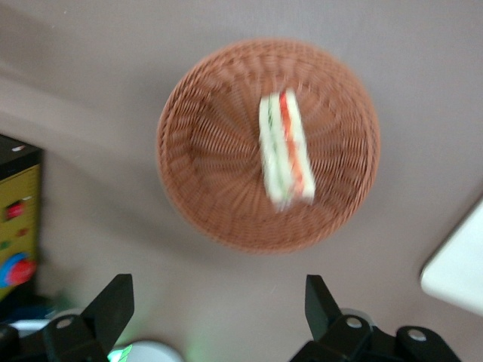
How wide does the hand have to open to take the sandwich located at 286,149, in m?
0.054 m
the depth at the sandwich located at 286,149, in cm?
34.2 cm
